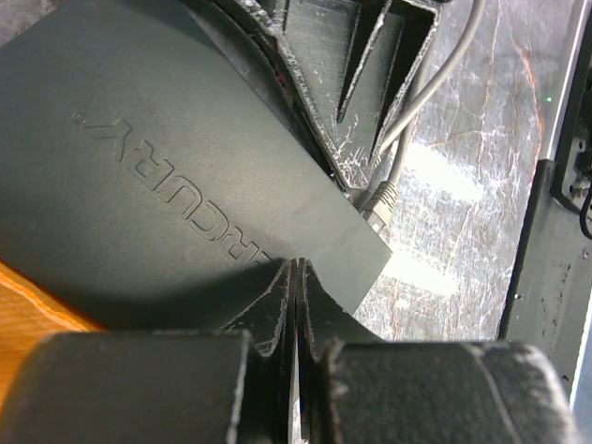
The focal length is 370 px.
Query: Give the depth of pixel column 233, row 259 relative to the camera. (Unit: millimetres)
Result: Approximately 143 mm.
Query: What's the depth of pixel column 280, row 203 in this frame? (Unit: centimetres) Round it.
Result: Roughly 15 cm from the viewpoint.
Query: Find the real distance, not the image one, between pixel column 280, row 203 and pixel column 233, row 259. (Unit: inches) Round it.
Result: Close to 1 in.
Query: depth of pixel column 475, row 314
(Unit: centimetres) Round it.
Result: About 26 cm.
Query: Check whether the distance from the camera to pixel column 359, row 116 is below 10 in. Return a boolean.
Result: True
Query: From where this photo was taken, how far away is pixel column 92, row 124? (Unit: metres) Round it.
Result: I'd estimate 0.12 m.
